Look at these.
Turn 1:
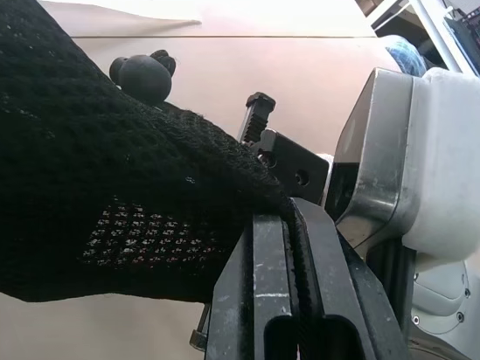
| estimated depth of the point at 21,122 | 0.071 m |
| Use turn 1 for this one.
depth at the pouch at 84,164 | 0.076 m |
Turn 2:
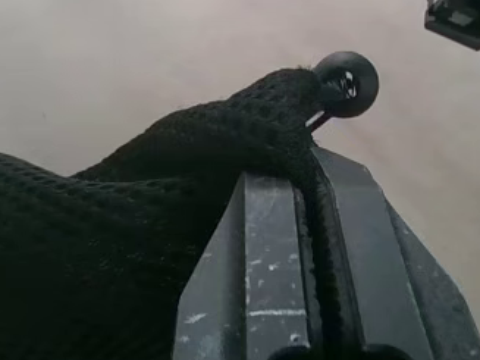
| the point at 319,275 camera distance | 0.066 m |
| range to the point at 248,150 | 0.081 m |
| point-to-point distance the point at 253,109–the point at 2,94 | 0.147 m |
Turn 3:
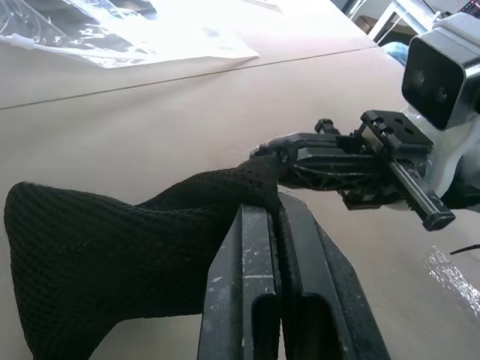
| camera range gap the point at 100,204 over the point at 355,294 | 0.043 m |
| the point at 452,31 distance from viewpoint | 0.144 m |
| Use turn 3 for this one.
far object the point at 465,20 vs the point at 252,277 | the point at 465,20 |
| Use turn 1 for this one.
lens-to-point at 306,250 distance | 0.070 m |
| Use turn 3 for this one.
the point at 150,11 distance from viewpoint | 0.327 m |
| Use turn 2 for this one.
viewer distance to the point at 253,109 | 0.087 m |
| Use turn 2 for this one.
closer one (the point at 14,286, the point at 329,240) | the point at 329,240 |
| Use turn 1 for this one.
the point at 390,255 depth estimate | 0.089 m |
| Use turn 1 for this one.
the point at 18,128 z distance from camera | 0.071 m |
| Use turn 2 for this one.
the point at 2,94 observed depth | 0.203 m |
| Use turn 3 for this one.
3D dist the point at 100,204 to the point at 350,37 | 0.627 m |
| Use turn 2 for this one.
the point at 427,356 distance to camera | 0.056 m |
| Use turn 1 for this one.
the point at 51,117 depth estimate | 0.074 m |
